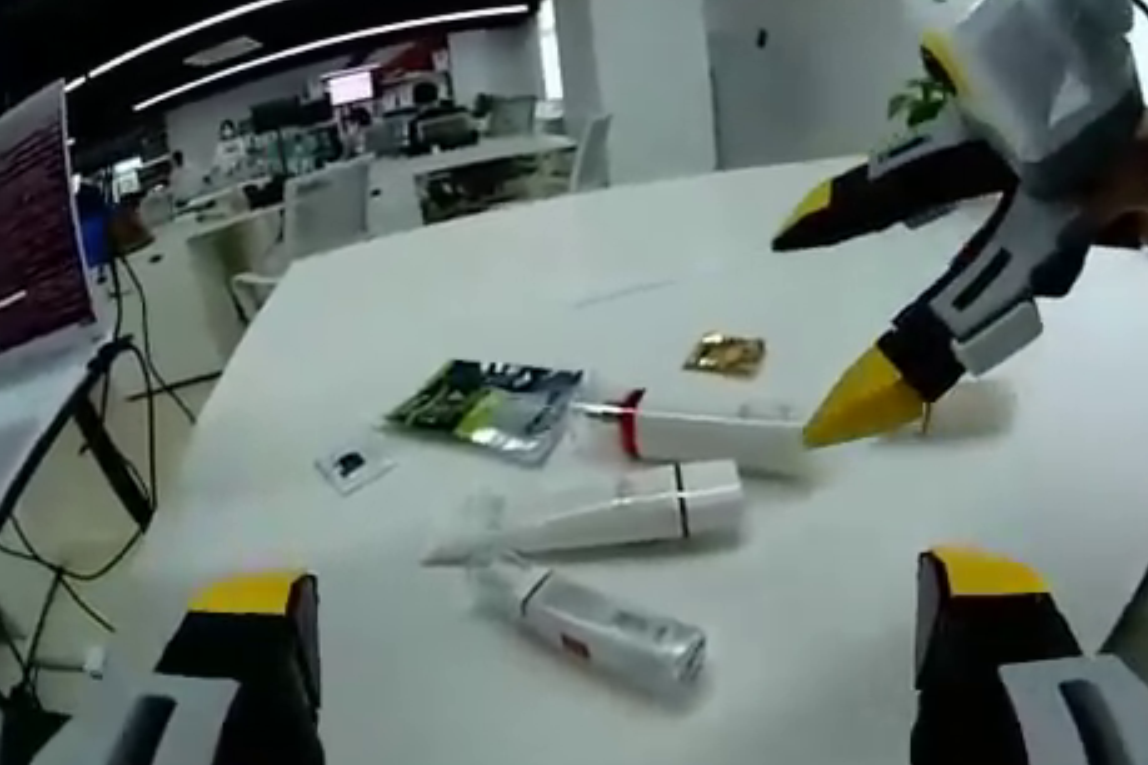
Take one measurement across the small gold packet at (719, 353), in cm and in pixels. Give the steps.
Actual size ~ 6.6 cm
Edges: (690, 350), (762, 359)
Size in pixels = sqrt((762 - 690)**2 + (359 - 350)**2) = 73 px
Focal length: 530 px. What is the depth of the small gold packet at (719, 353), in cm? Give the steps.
Depth = focal length * actual size / size in pixels = 530 * 6.6 / 73 = 47.9 cm
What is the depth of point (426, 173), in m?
2.328
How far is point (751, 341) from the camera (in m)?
0.483
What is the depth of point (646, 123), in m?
2.991
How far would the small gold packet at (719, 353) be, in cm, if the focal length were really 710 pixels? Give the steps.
Depth = focal length * actual size / size in pixels = 710 * 6.6 / 73 = 64.2 cm
